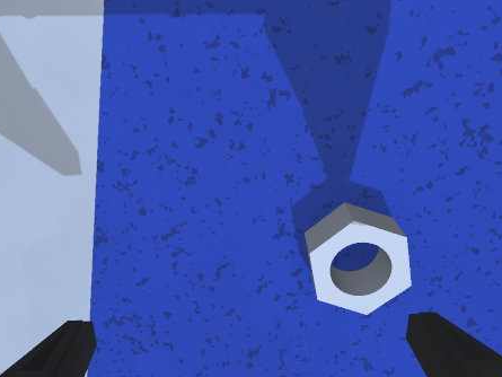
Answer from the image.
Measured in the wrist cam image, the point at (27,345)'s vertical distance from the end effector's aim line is 4.2 centimetres down.
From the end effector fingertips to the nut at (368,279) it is 4.9 centimetres.
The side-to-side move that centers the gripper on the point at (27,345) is 7.4 centimetres to the left.
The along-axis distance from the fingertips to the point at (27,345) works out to 4.4 centimetres.
